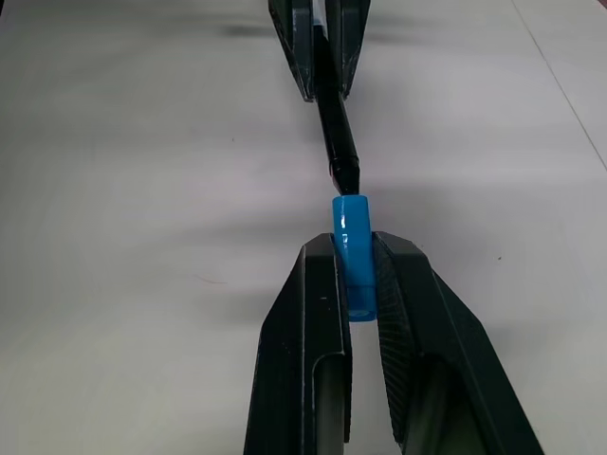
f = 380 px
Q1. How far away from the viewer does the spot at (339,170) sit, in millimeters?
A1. 118 millimeters

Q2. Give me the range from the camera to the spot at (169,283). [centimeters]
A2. 17.2 centimeters

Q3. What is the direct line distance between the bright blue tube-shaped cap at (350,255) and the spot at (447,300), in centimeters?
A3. 3.1 centimeters

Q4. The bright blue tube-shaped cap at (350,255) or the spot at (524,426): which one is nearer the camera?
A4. The spot at (524,426)

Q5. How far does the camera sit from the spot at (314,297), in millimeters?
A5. 69 millimeters

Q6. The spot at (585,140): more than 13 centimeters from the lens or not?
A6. Yes

